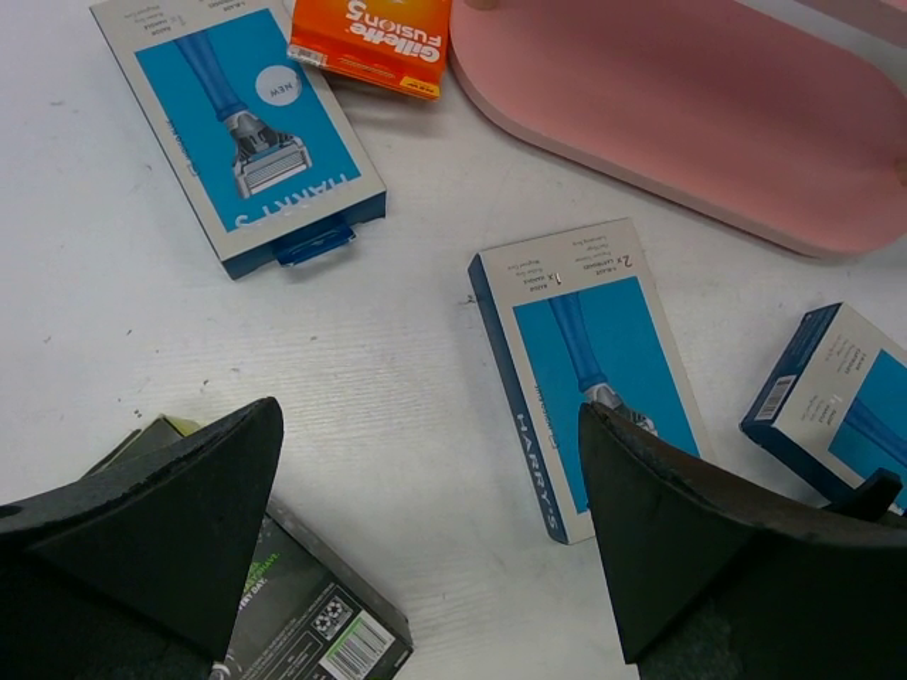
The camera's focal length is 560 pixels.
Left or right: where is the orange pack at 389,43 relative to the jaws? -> left
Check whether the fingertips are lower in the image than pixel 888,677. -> no
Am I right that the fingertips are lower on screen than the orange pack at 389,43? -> yes
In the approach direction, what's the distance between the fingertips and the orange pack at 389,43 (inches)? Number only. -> 11.5
